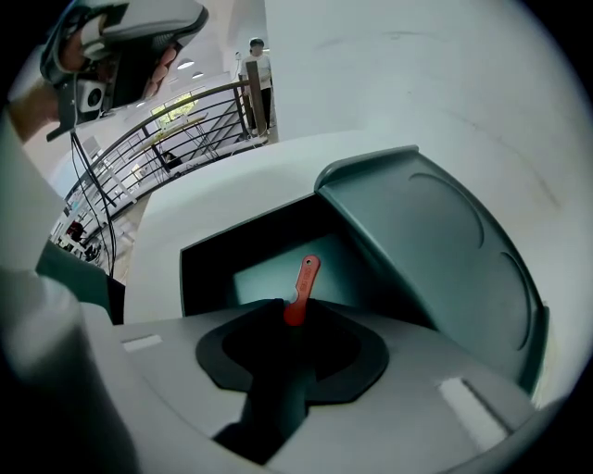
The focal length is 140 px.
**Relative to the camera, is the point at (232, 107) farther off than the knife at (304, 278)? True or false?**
True

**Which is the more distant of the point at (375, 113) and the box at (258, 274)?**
point at (375, 113)

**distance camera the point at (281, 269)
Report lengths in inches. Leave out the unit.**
5.0

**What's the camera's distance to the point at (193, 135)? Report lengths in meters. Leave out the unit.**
1.777

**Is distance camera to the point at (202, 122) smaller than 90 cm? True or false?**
False

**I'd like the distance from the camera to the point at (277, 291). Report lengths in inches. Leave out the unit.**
4.6

